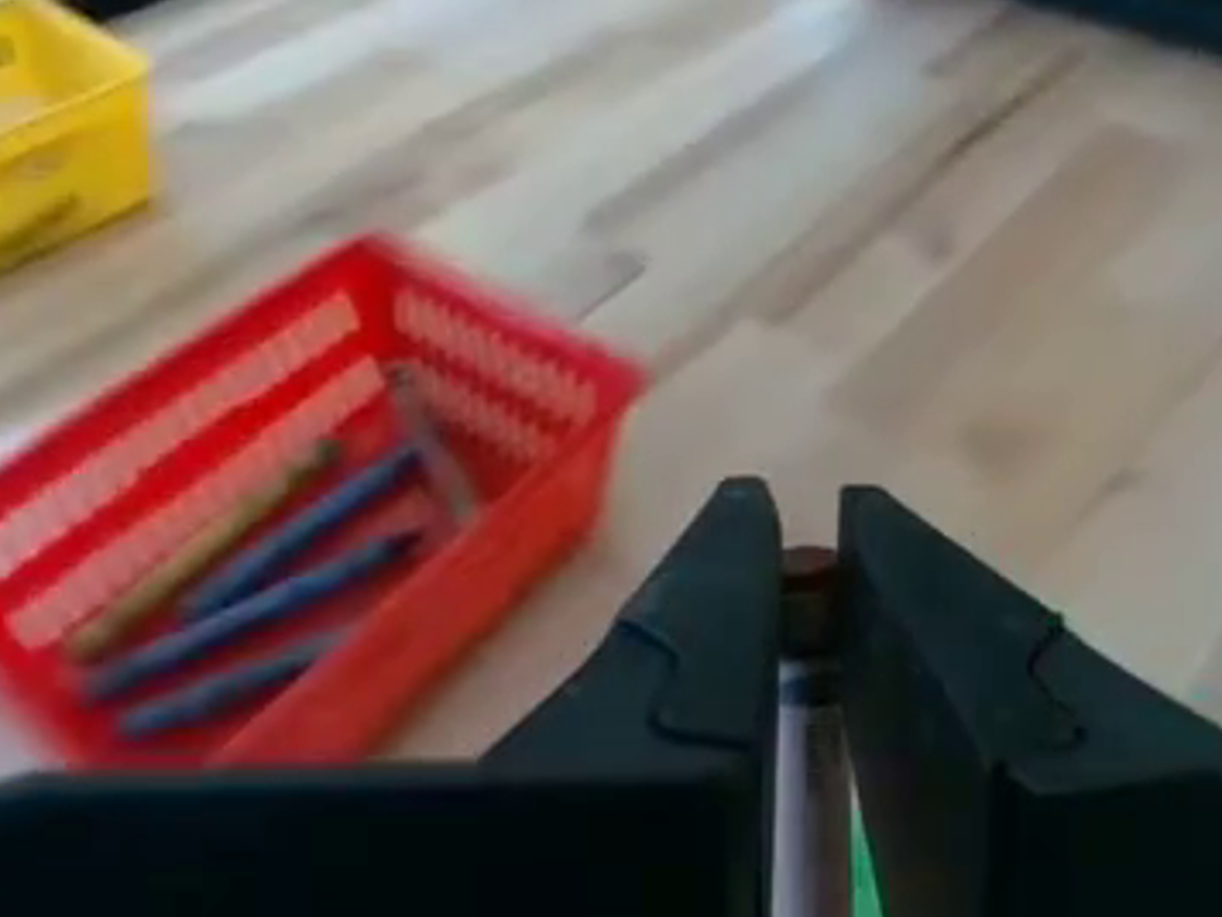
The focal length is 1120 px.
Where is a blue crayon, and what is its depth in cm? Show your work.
Pixel: (241, 575)
Endpoints: (187, 616), (413, 455)
Size in the image = √((413 − 187)² + (616 − 455)²) = 277 px
Real size ≈ 7.4 cm
Depth = focal length × real size ÷ size in the image = 1120 × 7.4 ÷ 277 = 29.9 cm
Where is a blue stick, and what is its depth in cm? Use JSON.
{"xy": [159, 719], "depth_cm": 27.0}
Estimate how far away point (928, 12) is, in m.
0.559
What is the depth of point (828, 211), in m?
0.435
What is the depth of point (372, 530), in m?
0.319
